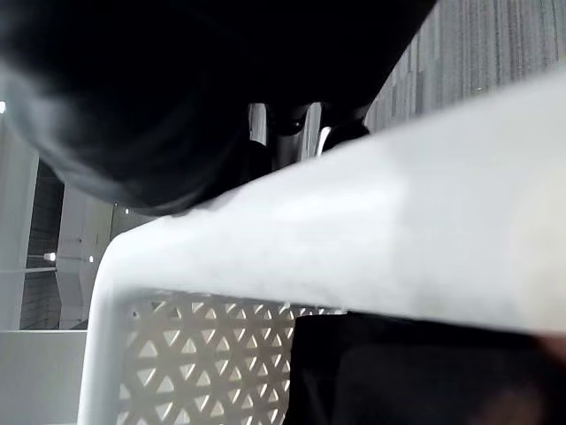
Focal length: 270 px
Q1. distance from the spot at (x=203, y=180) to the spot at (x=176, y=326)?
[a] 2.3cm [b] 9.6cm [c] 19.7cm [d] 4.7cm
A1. b

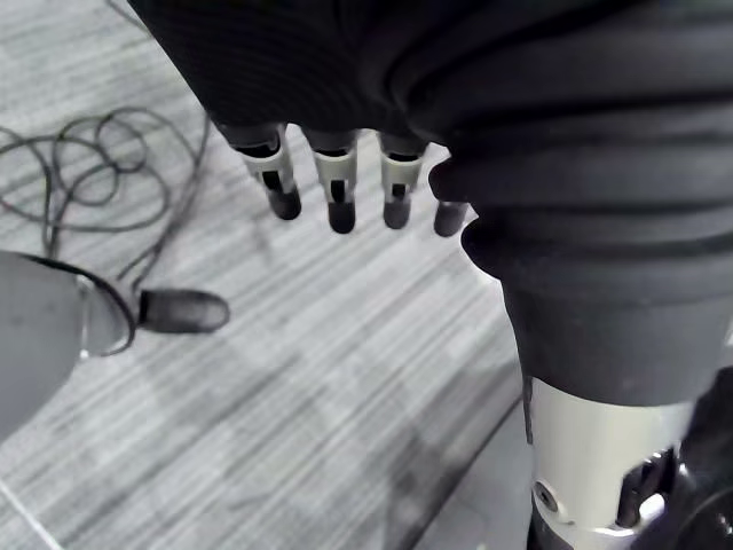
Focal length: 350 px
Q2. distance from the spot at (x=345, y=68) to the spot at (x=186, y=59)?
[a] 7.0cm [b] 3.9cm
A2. b

